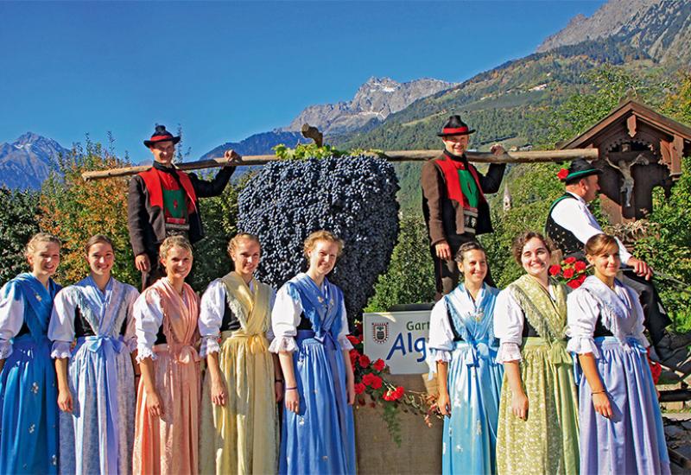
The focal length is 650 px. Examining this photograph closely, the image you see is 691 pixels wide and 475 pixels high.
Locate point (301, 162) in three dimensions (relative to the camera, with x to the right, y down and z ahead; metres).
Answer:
(-0.31, -0.52, 4.51)

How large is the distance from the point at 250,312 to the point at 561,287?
5.73 feet

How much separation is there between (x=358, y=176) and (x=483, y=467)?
1.98 m

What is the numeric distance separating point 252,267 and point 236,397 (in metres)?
0.73

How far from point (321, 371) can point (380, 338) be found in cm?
88

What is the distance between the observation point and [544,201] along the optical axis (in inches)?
566

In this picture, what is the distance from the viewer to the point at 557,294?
3564 millimetres

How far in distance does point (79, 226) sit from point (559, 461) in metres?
12.9

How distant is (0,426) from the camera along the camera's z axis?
3.70 m

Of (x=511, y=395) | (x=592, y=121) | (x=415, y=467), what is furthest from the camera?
(x=592, y=121)

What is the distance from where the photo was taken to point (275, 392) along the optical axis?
363cm

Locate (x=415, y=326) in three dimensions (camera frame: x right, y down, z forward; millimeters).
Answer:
(470, 591, 4348)

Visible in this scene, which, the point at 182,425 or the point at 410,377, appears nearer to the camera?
the point at 182,425

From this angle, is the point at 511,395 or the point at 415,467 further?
the point at 415,467

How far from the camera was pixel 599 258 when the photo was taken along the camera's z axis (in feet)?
11.4

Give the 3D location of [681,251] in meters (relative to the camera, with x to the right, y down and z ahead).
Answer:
(4.78, 0.20, 9.26)

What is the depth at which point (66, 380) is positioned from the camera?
3.60 m

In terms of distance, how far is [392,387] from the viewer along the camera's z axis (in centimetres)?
412

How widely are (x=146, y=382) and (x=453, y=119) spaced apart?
2691 millimetres

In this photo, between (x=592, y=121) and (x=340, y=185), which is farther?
(x=592, y=121)

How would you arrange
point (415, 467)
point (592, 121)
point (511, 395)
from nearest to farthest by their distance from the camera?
1. point (511, 395)
2. point (415, 467)
3. point (592, 121)

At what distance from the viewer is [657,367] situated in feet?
14.0

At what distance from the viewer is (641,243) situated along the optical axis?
28.1 ft
